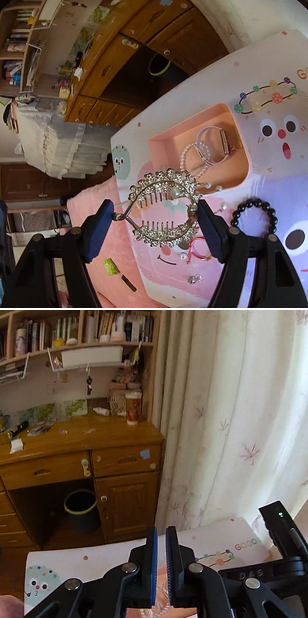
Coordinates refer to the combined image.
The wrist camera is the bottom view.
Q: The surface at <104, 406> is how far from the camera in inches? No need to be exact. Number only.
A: 47
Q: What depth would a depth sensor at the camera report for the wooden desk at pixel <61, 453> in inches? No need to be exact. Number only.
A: 29
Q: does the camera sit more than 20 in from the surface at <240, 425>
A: No.
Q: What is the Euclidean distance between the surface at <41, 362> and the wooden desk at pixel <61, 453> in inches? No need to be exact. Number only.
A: 29
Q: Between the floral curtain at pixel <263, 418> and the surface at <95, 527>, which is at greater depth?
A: surface at <95, 527>
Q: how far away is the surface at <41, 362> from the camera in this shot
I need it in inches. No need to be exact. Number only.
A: 35
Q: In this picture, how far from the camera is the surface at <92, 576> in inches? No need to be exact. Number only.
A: 14
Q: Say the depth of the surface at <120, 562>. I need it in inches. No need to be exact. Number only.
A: 15
